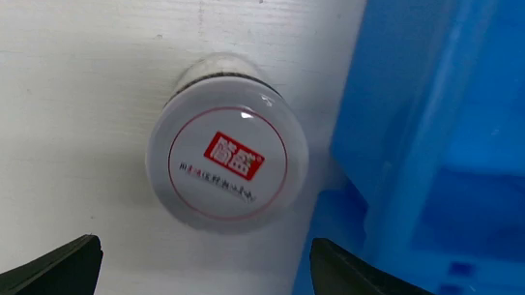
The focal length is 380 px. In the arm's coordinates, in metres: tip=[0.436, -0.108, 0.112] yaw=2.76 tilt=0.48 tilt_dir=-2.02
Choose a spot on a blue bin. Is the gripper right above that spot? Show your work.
Blue bin: at (433, 141)
Going straight down, the gripper lands at: (203, 238)
Error right in the image ≈ 0.075 m
Error up in the image ≈ 0.045 m
Image right, in the arm's axes = (cos(yaw), sin(yaw)) = (cos(2.76), sin(2.76)) = (-0.928, 0.372)
Image up, in the arm's axes = (-sin(yaw), cos(yaw)) = (-0.372, -0.928)
Move = error right × image right + error up × image up = 0.075 × (-0.928, 0.372) + 0.045 × (-0.372, -0.928) = (-0.086, -0.014) m
Target = tip + move = (0.436, -0.108) + (-0.086, -0.014) = (0.350, -0.122) m
Distance to move = √((-0.086)² + (-0.014)²) = 0.087 m
Lined up (within 0.02 m)? 0.087 ≥ 0.02, so no
